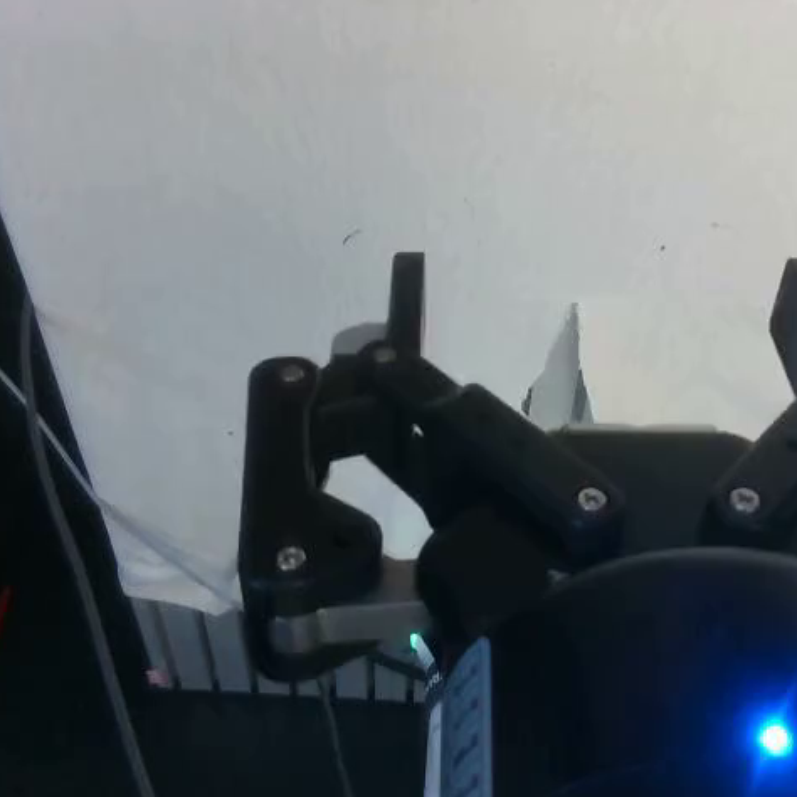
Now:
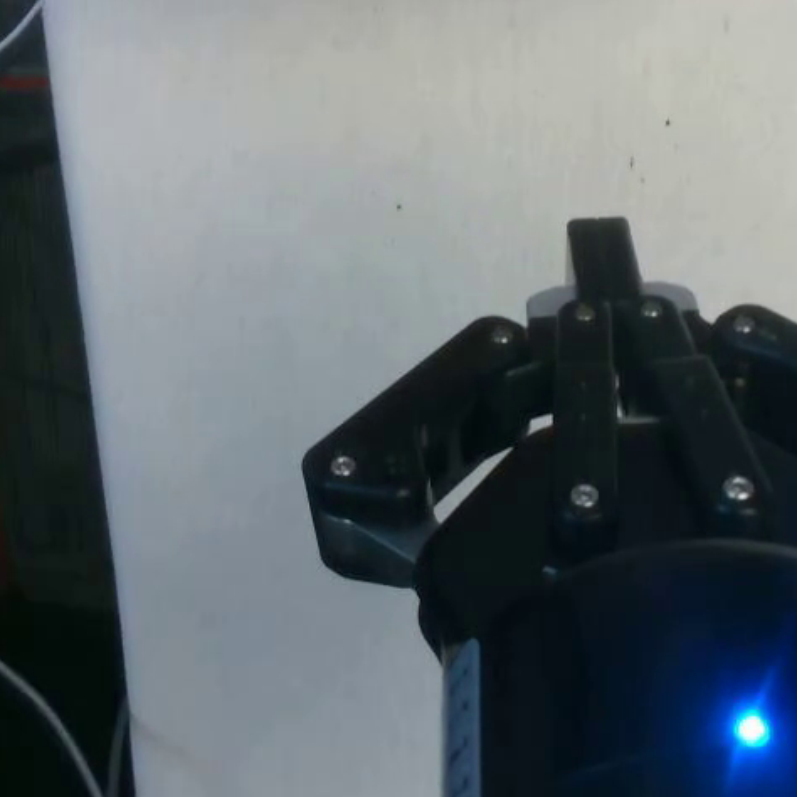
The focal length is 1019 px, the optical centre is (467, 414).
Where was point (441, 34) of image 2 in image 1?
out of view
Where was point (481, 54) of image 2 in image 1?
out of view
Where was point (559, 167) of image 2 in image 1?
out of view
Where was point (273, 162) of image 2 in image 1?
out of view
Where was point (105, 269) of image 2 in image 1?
out of view
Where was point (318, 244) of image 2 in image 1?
out of view
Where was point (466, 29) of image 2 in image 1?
out of view
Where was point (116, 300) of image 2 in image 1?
out of view
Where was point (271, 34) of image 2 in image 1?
out of view
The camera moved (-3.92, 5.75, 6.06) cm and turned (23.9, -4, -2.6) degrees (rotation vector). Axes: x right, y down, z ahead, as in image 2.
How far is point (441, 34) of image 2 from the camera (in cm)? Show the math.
Match in image 1: out of view, so can't triangulate
Depth by eye ≈ 47.8 cm
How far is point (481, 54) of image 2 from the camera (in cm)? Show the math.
Match in image 1: out of view, so can't triangulate
Depth by eye ≈ 47.9 cm
